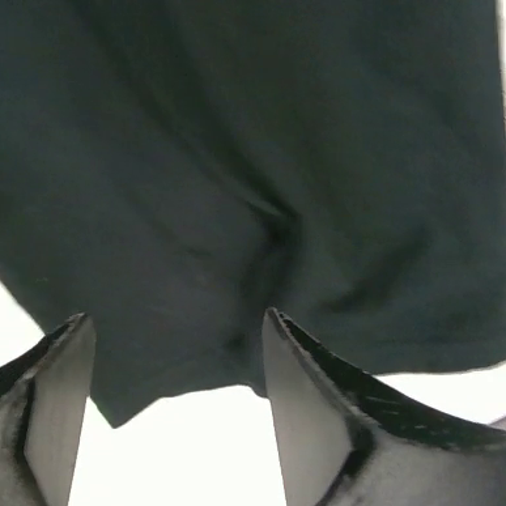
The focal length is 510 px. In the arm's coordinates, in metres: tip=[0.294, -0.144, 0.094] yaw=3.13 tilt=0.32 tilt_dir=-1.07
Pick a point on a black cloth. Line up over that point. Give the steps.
Black cloth: pixel (187, 139)
Where the gripper would land: (208, 195)
Error right in the picture ≈ -0.008 m
Error up in the picture ≈ 0.024 m
Picture right, in the arm's axes = (cos(yaw), sin(yaw)) = (cos(3.13), sin(3.13)) = (-1.000, 0.012)
Picture up, in the arm's axes = (-sin(yaw), cos(yaw)) = (-0.012, -1.000)
Move = error right × picture right + error up × picture up = -0.008 × (-1.000, 0.012) + 0.024 × (-0.012, -1.000) = (0.008, -0.024) m
Goal = tip + move = (0.294, -0.144) + (0.008, -0.024) = (0.302, -0.168) m
Length of the move = √(0.008² + (-0.024)²) = 0.025 m
Already lined up (within 0.02 m)? 0.025 ≥ 0.02, so no
